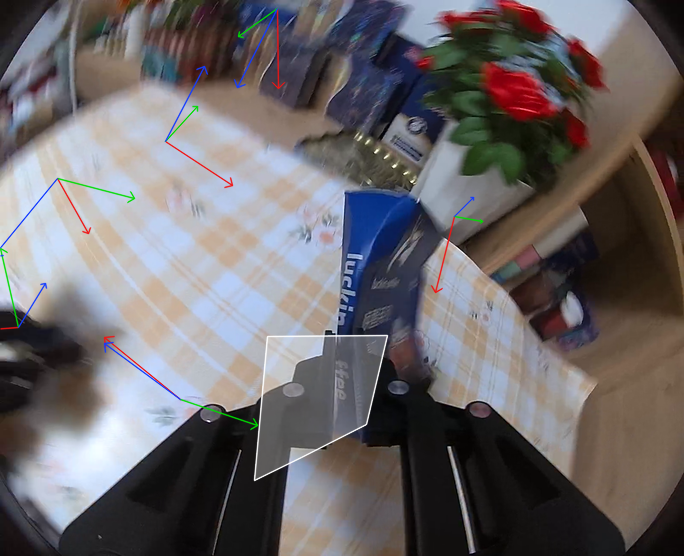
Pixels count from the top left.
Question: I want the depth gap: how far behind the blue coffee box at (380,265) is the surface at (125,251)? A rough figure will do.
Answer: 7 cm.

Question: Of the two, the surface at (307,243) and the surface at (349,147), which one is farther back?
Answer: The surface at (349,147).

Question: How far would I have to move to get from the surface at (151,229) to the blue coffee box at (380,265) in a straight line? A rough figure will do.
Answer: 23 cm.

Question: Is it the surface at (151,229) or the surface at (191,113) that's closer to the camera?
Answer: The surface at (151,229).

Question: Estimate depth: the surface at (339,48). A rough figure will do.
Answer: 40 cm.

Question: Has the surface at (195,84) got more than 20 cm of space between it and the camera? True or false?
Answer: True.

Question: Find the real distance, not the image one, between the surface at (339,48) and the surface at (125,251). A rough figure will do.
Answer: 53 cm.

